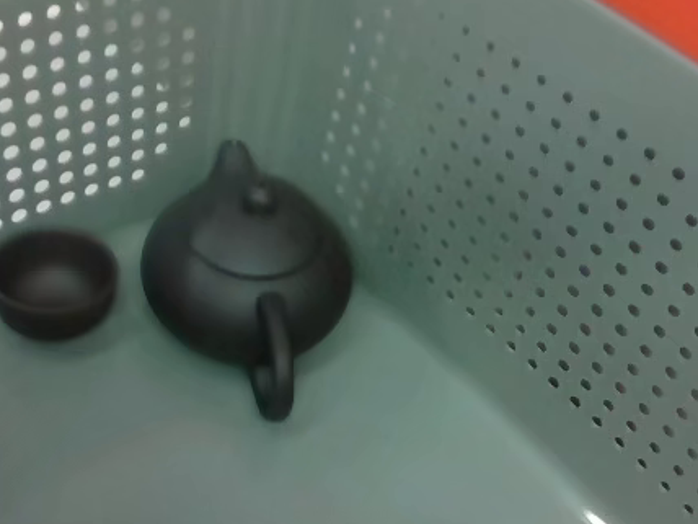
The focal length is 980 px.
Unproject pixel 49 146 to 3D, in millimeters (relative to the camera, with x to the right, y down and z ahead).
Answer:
(-105, -41, 345)

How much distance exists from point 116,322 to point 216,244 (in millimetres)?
56

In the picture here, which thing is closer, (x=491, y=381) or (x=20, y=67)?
(x=20, y=67)

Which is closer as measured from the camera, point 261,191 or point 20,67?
point 20,67

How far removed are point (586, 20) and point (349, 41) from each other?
0.096 m

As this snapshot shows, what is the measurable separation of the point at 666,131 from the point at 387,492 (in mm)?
159

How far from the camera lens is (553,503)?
368mm

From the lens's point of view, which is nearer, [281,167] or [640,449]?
[640,449]

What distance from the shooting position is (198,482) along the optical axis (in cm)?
34.5

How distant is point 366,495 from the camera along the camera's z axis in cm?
35.5

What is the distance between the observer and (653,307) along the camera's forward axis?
314 mm

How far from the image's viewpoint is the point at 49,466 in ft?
1.108

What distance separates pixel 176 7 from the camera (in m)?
0.340

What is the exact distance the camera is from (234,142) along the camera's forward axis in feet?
1.296

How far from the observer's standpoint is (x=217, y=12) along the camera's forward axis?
351 mm

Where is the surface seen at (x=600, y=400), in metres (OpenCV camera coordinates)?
(0.087, 0.048, 0.347)

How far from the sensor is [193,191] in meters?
0.392

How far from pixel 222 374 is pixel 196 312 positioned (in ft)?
0.109

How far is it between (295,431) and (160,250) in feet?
0.278

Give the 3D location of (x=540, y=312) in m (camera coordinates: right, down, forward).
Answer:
(0.067, 0.018, 0.349)
